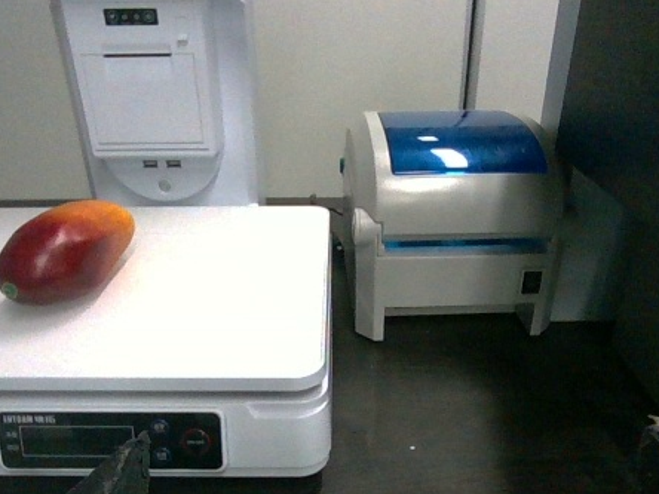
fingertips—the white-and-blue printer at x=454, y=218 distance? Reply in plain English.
40.1 centimetres from the fingertips.
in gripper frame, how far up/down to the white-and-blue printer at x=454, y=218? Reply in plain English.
Move the gripper 9.9 centimetres down.
